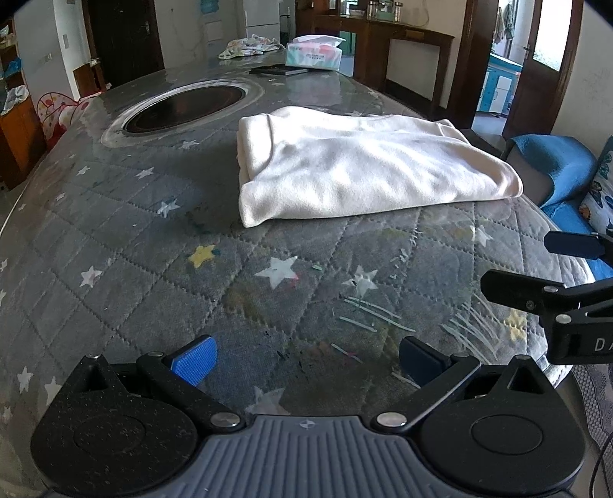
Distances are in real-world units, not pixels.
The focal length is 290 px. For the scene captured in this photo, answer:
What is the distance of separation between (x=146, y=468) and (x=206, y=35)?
4583 mm

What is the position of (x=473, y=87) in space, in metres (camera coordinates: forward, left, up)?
(1.591, -1.276, 1.398)

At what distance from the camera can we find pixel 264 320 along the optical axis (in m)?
0.168

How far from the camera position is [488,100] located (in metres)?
2.020

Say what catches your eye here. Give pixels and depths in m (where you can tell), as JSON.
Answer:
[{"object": "tissue box", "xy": [314, 54], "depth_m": 0.491}, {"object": "grey star-patterned table cover", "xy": [153, 249], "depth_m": 0.204}, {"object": "white garment", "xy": [356, 165], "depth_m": 0.221}, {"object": "crumpled cloth", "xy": [249, 46], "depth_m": 0.716}, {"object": "round dark inset", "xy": [184, 107], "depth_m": 0.424}, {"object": "blue sofa", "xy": [556, 169]}]

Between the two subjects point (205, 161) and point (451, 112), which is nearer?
point (205, 161)

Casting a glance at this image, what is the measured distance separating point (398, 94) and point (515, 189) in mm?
2594

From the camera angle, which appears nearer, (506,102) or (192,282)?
(192,282)

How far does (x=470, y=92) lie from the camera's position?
162.3 cm

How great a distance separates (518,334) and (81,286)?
1.114ft

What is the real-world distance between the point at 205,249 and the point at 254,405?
0.119 m

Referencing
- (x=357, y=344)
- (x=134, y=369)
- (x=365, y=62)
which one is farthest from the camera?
(x=365, y=62)

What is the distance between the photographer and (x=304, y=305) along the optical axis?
0.574 ft

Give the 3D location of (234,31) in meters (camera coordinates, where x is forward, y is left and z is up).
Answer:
(2.904, 1.061, 3.380)

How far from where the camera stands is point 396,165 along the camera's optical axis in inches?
8.69

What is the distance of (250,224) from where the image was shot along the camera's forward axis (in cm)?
20.2

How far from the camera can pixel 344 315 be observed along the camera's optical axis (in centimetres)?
17.0

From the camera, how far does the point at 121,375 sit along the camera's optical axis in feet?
0.267
